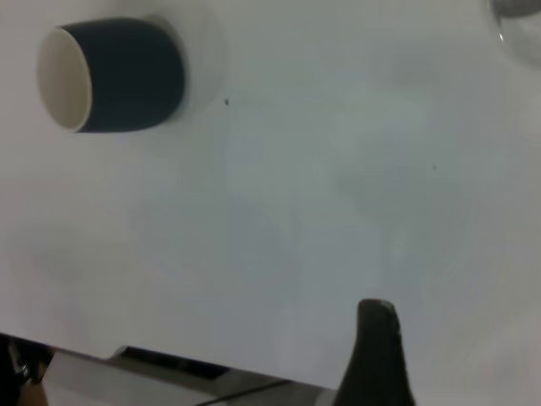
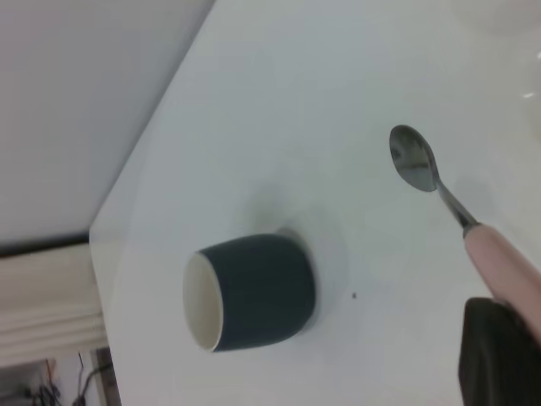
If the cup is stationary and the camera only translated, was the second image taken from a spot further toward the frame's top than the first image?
yes
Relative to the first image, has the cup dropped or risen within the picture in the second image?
dropped
